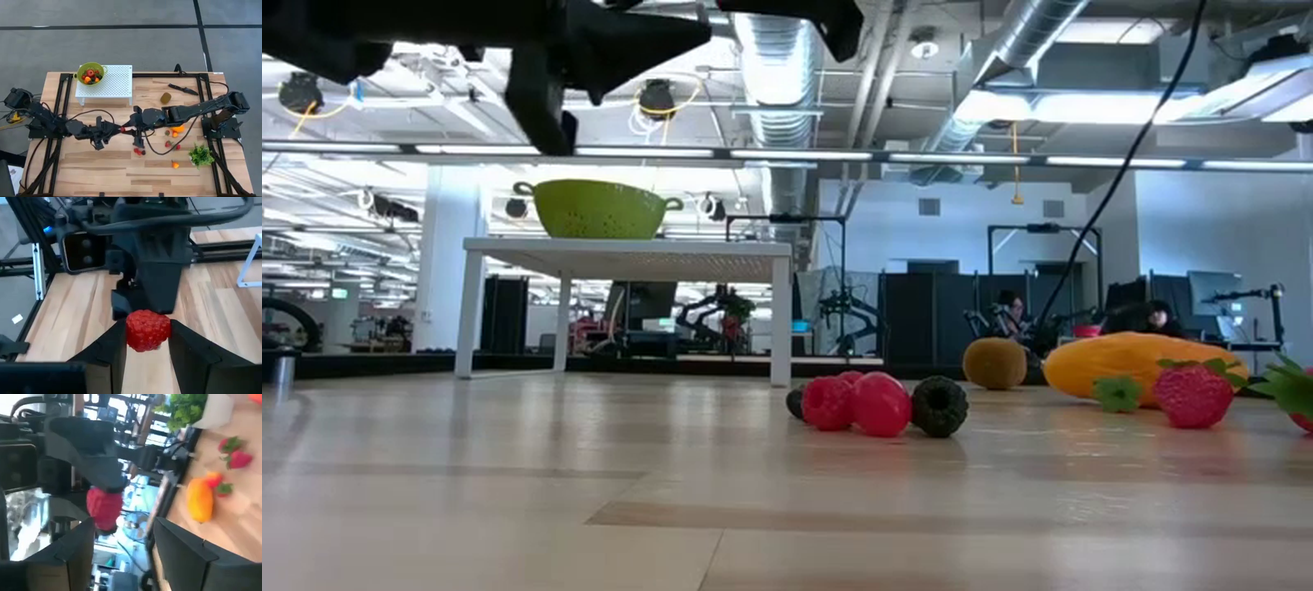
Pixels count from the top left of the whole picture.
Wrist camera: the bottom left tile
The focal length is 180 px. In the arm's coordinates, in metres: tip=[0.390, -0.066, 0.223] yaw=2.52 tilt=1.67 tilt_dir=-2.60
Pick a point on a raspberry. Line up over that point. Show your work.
Raspberry: pixel (103, 505)
Going straight down, the gripper lands at: (127, 525)
Gap right in the picture ~ 0.008 m, after correcting for the viewing angle (in raw pixels, the point is left of the landing spot)
Gap up in the picture ~ -0.009 m, after correcting for the viewing angle (in raw pixels, the point is above the landing spot)
Picture right, in the arm's axes = (cos(yaw), sin(yaw)) = (cos(2.52), sin(2.52)) = (-0.813, 0.582)
Picture up, in the arm's axes = (-sin(yaw), cos(yaw)) = (-0.582, -0.813)
Move = gap right * picture right + gap up * picture up = 0.008 * (-0.813, 0.582) + (-0.009) * (-0.582, -0.813) = (-0.001, 0.012) m
Target = tip + move = (0.390, -0.066) + (-0.001, 0.012) = (0.389, -0.054) m
Length of the move = sqrt((-0.001)**2 + 0.012**2) = 0.012 m
Already lined up (within 0.02 m)? 0.012 < 0.02, so yes
